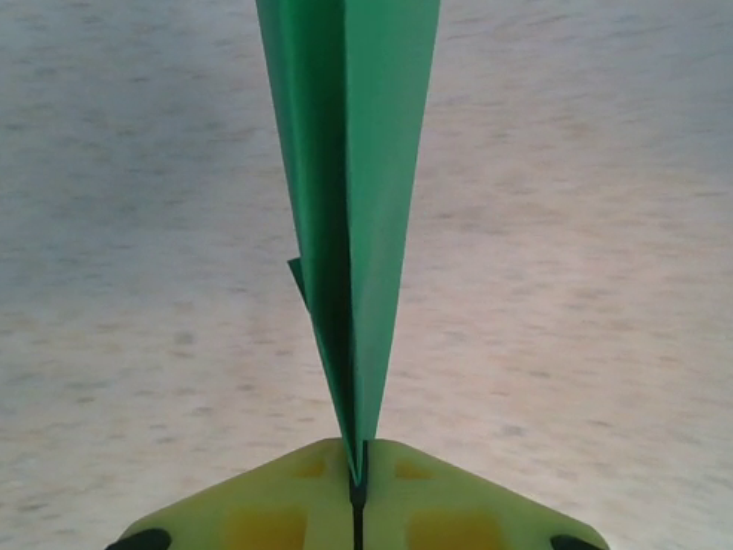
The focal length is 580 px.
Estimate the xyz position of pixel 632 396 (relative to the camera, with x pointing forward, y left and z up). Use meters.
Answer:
(0.253, -0.115, -0.052)

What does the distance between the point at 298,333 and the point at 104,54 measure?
13.8cm

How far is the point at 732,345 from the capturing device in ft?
0.877

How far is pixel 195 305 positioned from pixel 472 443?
0.122 meters

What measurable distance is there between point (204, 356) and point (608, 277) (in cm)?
17.7

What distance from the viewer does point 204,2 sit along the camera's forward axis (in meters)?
0.241

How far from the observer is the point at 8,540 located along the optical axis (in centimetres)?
19.6

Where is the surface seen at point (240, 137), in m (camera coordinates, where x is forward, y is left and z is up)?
(0.235, 0.052, 0.057)

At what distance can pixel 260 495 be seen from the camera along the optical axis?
0.232 feet

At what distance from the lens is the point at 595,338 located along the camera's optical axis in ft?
0.833

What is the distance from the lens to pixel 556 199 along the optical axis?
10.26 inches

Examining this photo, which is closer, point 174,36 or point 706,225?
point 174,36

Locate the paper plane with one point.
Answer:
(353, 125)

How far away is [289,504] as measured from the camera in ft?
0.229

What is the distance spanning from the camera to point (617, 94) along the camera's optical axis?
27.6 cm

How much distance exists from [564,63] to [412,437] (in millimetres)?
186

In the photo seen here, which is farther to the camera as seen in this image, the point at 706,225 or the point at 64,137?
the point at 706,225
